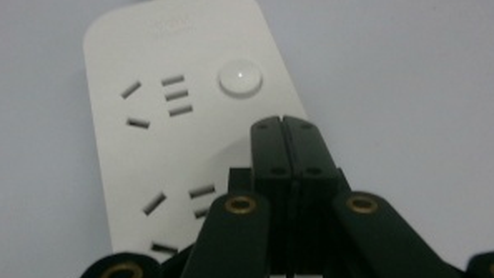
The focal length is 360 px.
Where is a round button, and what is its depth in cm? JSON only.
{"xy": [240, 80], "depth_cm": 12.3}
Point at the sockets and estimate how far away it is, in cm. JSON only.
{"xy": [153, 99], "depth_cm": 12.2}
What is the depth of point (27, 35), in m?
0.172
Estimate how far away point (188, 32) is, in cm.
13.3
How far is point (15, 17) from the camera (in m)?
0.177
